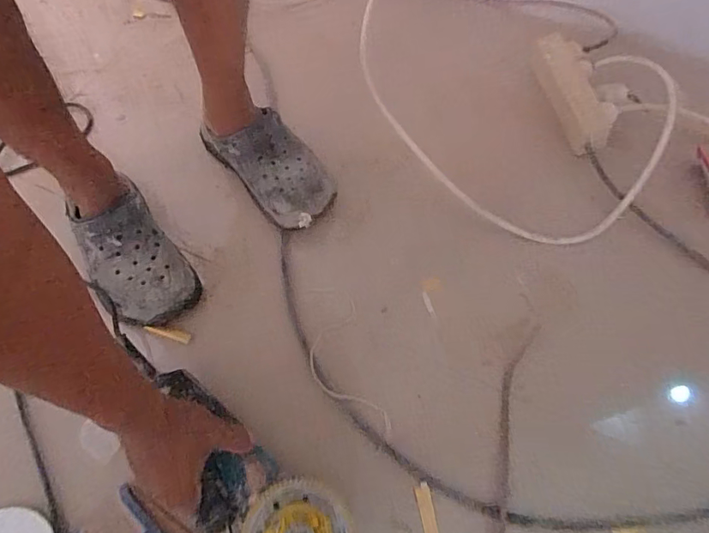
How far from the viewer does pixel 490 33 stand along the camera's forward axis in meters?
0.806

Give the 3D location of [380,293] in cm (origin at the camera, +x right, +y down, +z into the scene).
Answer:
(3.2, 3.4, 60.4)

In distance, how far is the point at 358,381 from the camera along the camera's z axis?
0.556 m

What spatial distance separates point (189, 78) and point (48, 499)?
2.025 feet

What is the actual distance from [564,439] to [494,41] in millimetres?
612

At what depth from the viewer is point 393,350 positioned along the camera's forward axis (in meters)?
0.573

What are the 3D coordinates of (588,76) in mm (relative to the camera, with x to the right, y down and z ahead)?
(334, -271, 714)

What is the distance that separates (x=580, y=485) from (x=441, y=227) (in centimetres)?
33.2

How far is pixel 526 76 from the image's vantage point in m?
0.768

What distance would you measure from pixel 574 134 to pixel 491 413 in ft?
1.364

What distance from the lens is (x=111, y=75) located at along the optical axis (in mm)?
761

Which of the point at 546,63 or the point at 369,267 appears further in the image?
the point at 546,63

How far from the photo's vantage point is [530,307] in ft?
1.971

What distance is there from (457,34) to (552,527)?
730 millimetres

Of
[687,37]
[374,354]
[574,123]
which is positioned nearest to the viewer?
[374,354]

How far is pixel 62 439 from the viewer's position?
1.630ft

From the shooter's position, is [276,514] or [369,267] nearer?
[276,514]

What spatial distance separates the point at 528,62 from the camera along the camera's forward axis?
2.523ft

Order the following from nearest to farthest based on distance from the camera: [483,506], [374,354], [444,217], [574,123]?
[483,506]
[374,354]
[444,217]
[574,123]

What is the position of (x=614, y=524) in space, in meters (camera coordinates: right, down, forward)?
(0.267, 0.267, 0.506)

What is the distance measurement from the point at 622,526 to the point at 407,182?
0.464 meters

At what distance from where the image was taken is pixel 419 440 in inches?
20.77

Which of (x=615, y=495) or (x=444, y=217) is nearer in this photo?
(x=615, y=495)
